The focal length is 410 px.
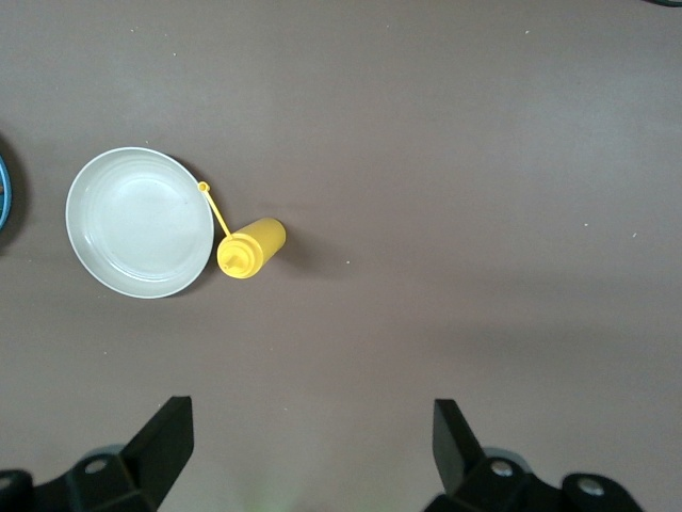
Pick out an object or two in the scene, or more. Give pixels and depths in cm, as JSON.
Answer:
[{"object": "mustard bottle", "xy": [252, 248], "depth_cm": 41.5}]

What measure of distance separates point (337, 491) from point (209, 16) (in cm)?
68.5

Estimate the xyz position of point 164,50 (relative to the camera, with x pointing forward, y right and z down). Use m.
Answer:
(0.510, -0.224, -0.259)

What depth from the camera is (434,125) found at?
0.512 meters

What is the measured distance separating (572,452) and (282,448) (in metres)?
0.428

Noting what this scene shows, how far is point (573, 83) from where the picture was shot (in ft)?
1.625

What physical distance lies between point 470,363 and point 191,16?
578 mm

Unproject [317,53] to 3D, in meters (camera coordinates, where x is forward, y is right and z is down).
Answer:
(0.502, -0.033, -0.249)

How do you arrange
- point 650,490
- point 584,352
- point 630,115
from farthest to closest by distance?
point 650,490 → point 584,352 → point 630,115

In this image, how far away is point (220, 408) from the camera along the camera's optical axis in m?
0.612

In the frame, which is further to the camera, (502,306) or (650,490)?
(650,490)

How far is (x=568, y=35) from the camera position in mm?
484

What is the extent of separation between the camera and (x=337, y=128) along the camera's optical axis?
0.519 m

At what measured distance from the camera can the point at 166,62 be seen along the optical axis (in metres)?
0.513

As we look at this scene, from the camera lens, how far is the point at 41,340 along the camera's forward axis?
0.604 metres

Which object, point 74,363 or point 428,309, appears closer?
point 428,309

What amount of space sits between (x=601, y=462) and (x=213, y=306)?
60.7 cm

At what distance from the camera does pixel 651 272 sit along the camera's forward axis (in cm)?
53.8
